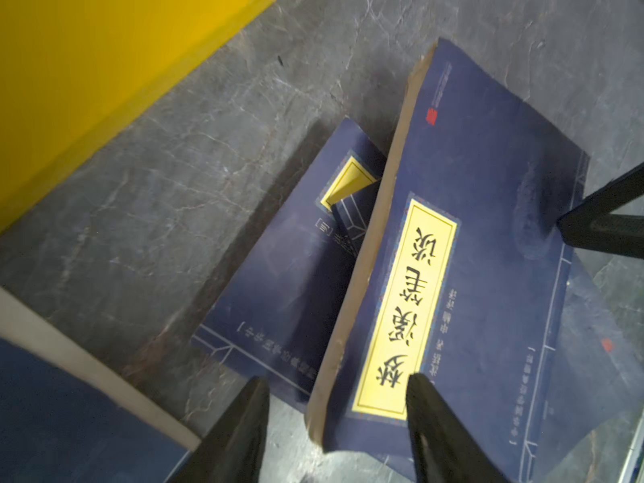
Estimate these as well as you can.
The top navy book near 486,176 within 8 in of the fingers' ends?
Yes.
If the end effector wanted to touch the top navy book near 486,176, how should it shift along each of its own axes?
Right: 3.3 in, up: 2.0 in, forward: 3.2 in.
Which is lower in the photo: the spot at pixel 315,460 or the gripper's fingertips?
The spot at pixel 315,460.
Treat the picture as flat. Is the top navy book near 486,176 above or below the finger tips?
Above.
